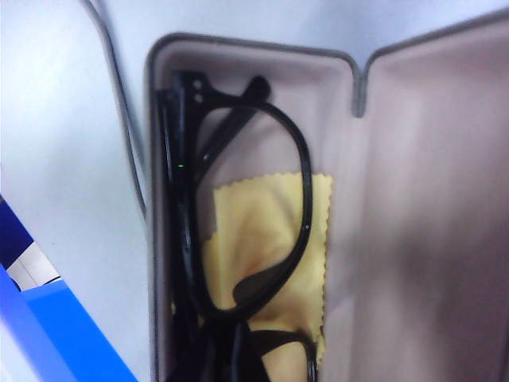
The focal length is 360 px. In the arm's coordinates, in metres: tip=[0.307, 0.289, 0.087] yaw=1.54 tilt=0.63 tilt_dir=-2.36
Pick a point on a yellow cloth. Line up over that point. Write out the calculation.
Yellow cloth: pixel (258, 210)
Where the gripper would land: (261, 301)
Offset right in the picture ≈ -0.005 m
Offset up in the picture ≈ 0.028 m
Picture right, in the arm's axes = (cos(yaw), sin(yaw)) = (cos(1.54), sin(1.54)) = (0.031, 1.000)
Picture up, in the arm's axes = (-sin(yaw), cos(yaw)) = (-1.000, 0.031)
Move = offset right × picture right + offset up × picture up = -0.005 × (0.031, 1.000) + 0.028 × (-1.000, 0.031) = (-0.028, -0.004) m
New position = tip + move = (0.307, 0.289) + (-0.028, -0.004) = (0.279, 0.285) m
Length of the move = √((-0.028)² + (-0.004)²) = 0.028 m
Already lined up (within 0.02 m)? 0.028 ≥ 0.02, so no
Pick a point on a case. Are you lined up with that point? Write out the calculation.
Case: pixel (409, 131)
Where the gripper would land: (261, 301)
Offset right in the picture ≈ 0.036 m
Offset up in the picture ≈ 0.053 m
Picture right, in the arm's axes = (cos(yaw), sin(yaw)) = (cos(1.54), sin(1.54)) = (0.031, 1.000)
Picture up, in the arm's axes = (-sin(yaw), cos(yaw)) = (-1.000, 0.031)
Move = offset right × picture right + offset up × picture up = 0.036 × (0.031, 1.000) + 0.053 × (-1.000, 0.031) = (-0.052, 0.038) m
New position = tip + move = (0.307, 0.289) + (-0.052, 0.038) = (0.255, 0.327) m
Length of the move = √((-0.052)² + 0.038²) = 0.064 m
Lined up (within 0.02 m)? 0.064 ≥ 0.02, so no
